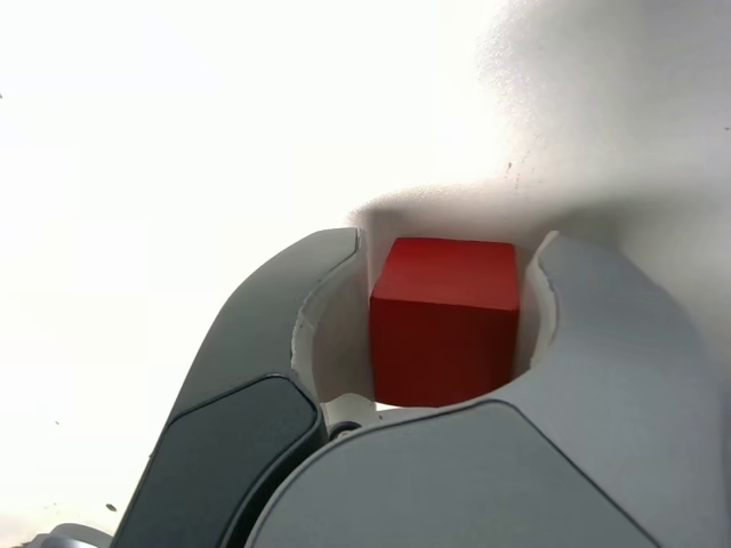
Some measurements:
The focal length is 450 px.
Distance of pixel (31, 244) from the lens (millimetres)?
206 millimetres

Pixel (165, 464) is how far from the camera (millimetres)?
64 millimetres

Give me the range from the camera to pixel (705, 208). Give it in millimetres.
127 millimetres

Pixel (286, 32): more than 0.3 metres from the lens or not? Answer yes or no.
no

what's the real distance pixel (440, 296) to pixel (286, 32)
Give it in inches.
3.5 inches

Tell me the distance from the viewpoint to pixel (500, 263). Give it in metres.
0.132 metres

